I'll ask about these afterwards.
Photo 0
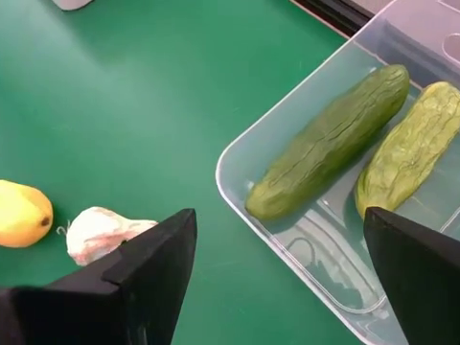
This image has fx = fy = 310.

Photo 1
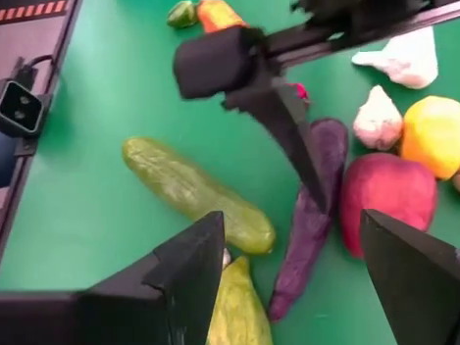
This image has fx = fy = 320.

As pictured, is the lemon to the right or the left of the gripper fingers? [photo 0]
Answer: left
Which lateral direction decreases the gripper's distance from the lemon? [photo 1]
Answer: right
